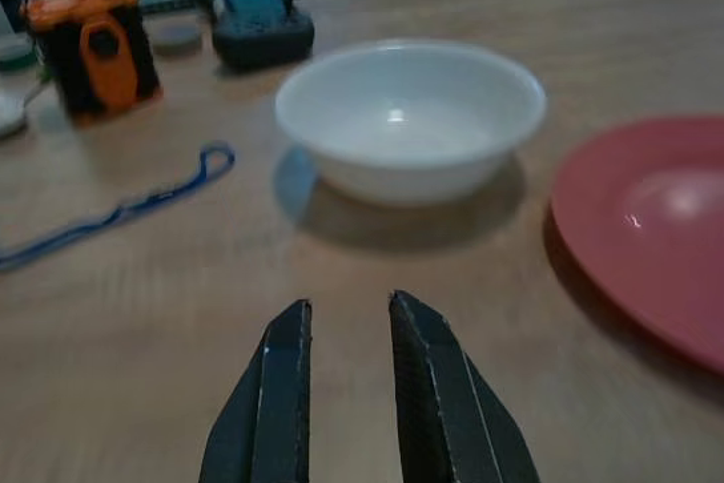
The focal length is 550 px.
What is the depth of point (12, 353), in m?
0.259
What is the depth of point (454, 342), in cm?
8.6
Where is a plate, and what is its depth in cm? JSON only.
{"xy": [656, 226], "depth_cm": 28.3}
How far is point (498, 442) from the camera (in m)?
0.070
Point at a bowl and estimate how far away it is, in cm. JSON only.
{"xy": [411, 116], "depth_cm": 38.4}
